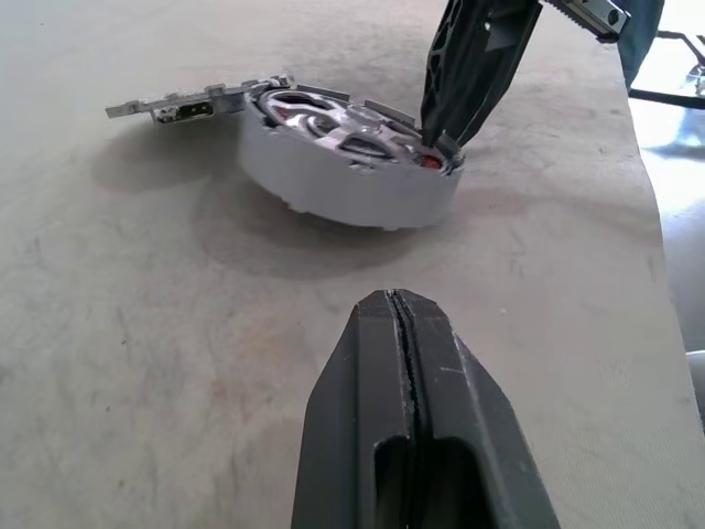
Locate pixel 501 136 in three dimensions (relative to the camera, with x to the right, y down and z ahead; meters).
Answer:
(0.078, -0.070, 0.234)

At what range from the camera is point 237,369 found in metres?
0.13

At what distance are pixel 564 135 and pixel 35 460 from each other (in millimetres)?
272

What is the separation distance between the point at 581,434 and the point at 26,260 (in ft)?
0.65

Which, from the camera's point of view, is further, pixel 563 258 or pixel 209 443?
pixel 563 258

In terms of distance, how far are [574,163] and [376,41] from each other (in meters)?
0.19

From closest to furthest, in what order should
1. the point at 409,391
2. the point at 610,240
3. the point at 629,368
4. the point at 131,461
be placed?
the point at 409,391 < the point at 131,461 < the point at 629,368 < the point at 610,240

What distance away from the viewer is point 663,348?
0.15 m

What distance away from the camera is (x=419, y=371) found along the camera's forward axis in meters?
0.07

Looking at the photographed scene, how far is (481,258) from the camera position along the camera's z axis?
17.6cm

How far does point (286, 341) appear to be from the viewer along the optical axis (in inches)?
5.41

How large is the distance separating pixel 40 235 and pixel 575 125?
276 millimetres

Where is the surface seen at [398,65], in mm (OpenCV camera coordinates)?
(28, -137, 297)

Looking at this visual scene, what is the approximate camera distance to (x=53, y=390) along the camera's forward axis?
123mm

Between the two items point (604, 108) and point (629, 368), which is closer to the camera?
point (629, 368)

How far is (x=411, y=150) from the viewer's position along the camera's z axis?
0.21 m

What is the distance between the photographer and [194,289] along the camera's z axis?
152 millimetres

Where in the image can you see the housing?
(342, 186)
